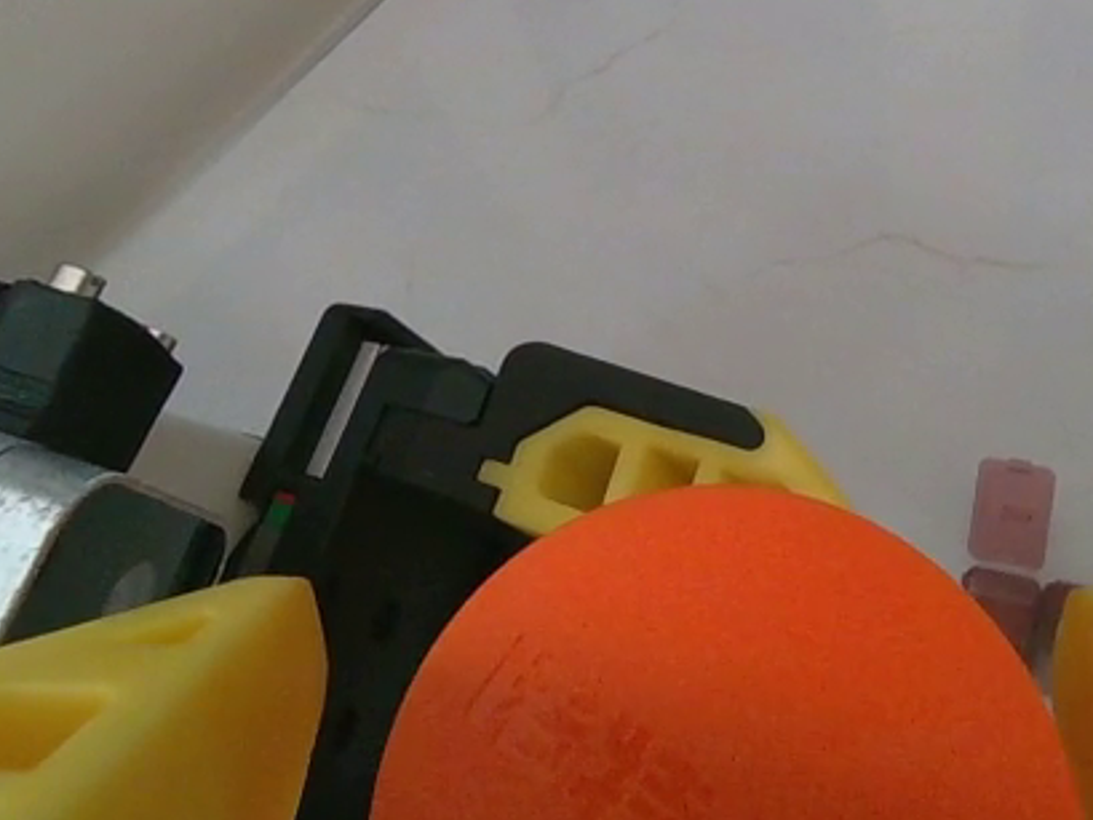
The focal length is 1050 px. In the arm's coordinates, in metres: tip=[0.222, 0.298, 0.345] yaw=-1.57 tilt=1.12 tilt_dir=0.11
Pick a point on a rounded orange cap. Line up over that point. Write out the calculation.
Rounded orange cap: at (733, 714)
Where the gripper would land: (688, 634)
Offset right in the image ≈ 0.008 m
Offset up in the image ≈ -0.011 m
Image right, in the arm's axes = (cos(yaw), sin(yaw)) = (cos(-1.57), sin(-1.57)) = (0.001, -1.000)
Image up, in the arm's axes = (-sin(yaw), cos(yaw)) = (1.000, 0.001)
Move = offset right × image right + offset up × image up = 0.008 × (0.001, -1.000) + (-0.011) × (1.000, 0.001) = (-0.011, -0.008) m
Goal = tip + move = (0.222, 0.298) + (-0.011, -0.008) = (0.211, 0.290) m
Length of the move = √((-0.011)² + (-0.008)²) = 0.014 m
Already lined up (within 0.02 m)? 0.014 < 0.02, so yes
